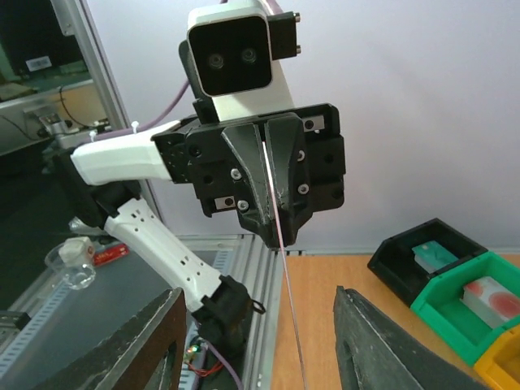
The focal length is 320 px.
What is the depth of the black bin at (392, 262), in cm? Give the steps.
Real size ≈ 18.5 cm
Edge pixels: (383, 282), (456, 231)
Size in pixels = sqrt((456 - 383)^2 + (282 - 231)^2) = 89 px
Depth = focal length * real size / size in pixels = 320 * 18.5 / 89 = 66.5 cm
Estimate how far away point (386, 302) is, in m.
0.616
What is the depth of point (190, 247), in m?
0.837
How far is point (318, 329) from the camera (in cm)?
58.7
